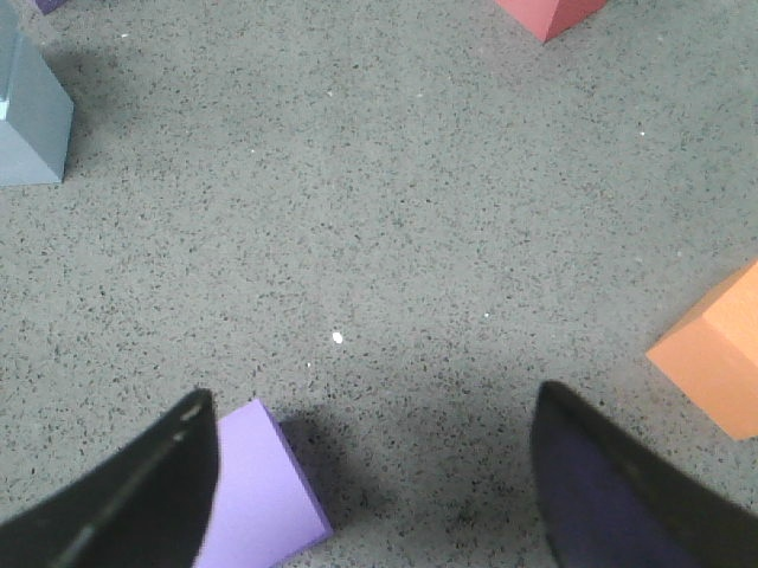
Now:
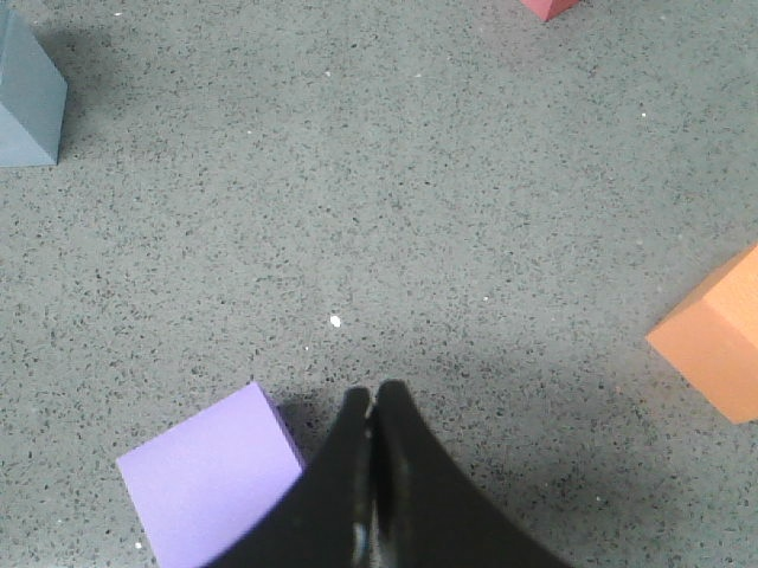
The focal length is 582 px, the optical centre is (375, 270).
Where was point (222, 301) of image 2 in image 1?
[225, 317]
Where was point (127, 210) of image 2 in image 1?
[132, 227]
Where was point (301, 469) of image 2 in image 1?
[303, 486]
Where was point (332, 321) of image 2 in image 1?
[334, 337]
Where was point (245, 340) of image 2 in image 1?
[247, 356]
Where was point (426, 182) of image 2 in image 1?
[428, 200]
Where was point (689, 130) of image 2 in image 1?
[687, 149]
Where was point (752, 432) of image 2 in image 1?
[753, 449]
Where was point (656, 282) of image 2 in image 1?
[656, 299]
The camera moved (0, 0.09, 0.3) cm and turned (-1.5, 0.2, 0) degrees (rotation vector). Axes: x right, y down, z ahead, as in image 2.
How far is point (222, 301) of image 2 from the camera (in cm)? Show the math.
Match in image 1: (225, 317)
Lens distortion: small
Without the rotation = (225, 317) rotated by (1.5, -0.2, 0) degrees = (223, 302)
Disparity in x = 223 - 222 = 1 px, too small to triangulate
Estimated depth ≈ 31.9 cm
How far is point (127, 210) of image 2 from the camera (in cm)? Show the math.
Match in image 1: (132, 227)
Lens distortion: small
Without the rotation = (132, 227) rotated by (1.5, -0.2, 0) degrees = (129, 212)
Disparity in x = 129 - 127 = 2 px, too small to triangulate
Estimated depth ≈ 34.0 cm
